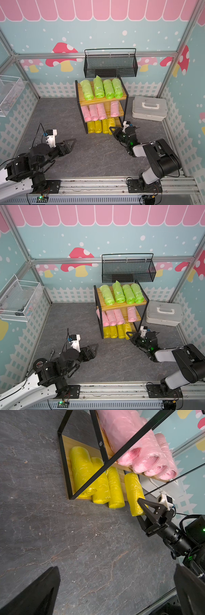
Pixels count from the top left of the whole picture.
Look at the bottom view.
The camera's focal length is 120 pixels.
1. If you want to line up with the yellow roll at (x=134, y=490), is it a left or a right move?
Right
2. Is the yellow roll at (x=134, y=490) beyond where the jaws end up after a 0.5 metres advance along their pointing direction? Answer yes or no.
No
